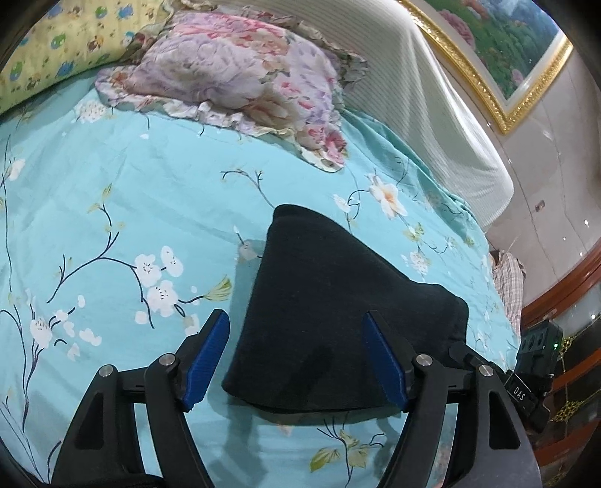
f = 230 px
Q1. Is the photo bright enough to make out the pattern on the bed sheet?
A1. Yes, the lighting is bright enough to see the flowers and branches on the sheet clearly.

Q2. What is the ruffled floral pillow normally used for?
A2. It is normally used to rest the head on while lying in bed.

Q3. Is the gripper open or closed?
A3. It is open.

Q4. Taking 20 centimeters as the threshold, is pixel column 233, row 128 beyond it from the camera? Yes or no?
A4. yes

